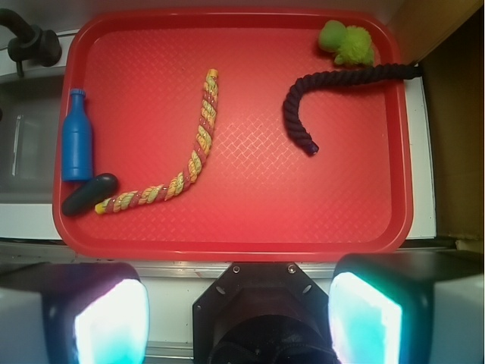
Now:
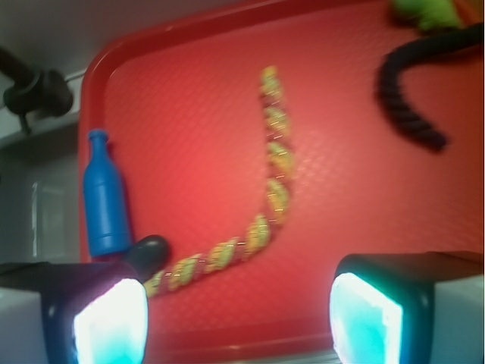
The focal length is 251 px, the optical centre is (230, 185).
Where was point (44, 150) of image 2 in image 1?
[33, 93]
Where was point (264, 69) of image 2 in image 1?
[210, 69]
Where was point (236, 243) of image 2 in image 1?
[162, 188]
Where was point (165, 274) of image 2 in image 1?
[112, 200]
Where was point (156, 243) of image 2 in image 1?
[109, 178]
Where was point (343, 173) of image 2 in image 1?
[243, 156]
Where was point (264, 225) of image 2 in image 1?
[181, 180]
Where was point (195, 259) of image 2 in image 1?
[134, 194]
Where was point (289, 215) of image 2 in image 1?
[199, 177]
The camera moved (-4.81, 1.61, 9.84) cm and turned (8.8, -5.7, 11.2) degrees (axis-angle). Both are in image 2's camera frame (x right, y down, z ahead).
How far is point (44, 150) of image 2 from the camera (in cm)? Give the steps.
Match in image 1: (33, 93)
Lens distortion: too large to triangulate
Depth ≈ 27.2 cm
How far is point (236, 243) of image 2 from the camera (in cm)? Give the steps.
Match in image 1: (162, 188)
Lens distortion: small
Without the rotation = (162, 188) rotated by (-8.8, 5.7, -11.2) degrees = (193, 237)
Parallax in x = 193 - 236 = -43 px
Pixels from centre = 193 - 230 = -37 px
Depth = (focal length * move right - pixels from centre * move ahead) / parallax = (251 * (-4.81) - (-37) * 9.84) / (-43) = (-1207.31 - (-364.08)) / (-43) = -843.23 / (-43) = 19.6 cm
